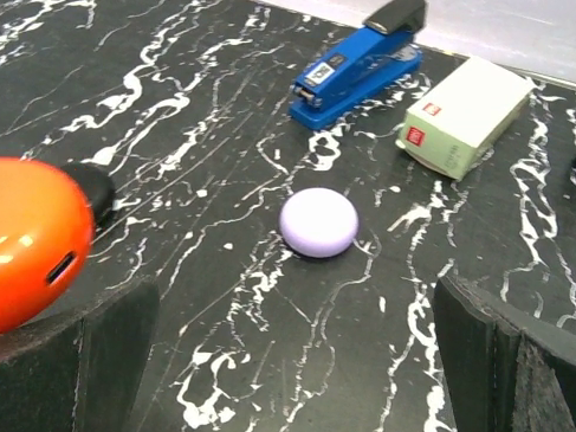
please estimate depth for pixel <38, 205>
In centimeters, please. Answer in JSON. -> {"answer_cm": 10.4}
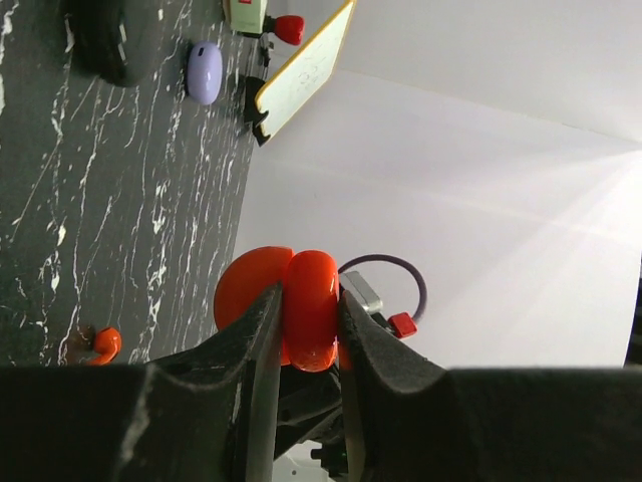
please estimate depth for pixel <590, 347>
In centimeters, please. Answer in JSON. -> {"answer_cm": 92.4}
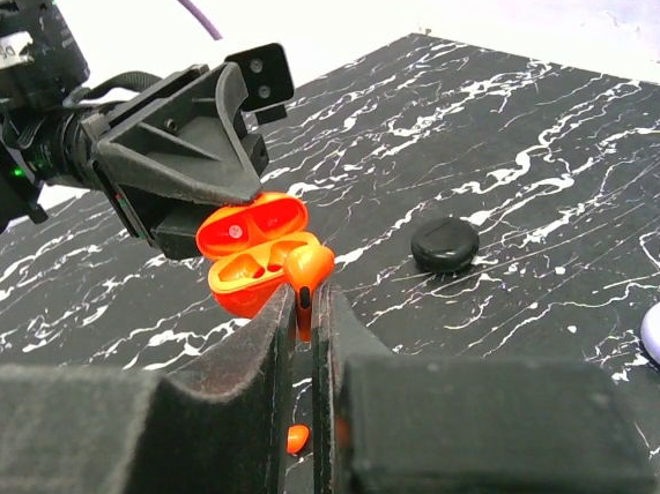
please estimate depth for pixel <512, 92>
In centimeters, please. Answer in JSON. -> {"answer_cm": 50.2}
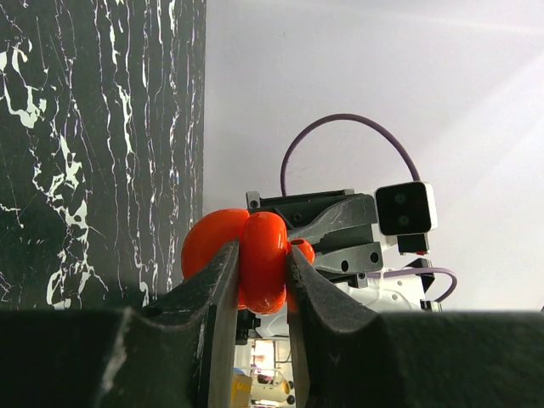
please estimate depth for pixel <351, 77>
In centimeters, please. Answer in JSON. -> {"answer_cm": 69.8}
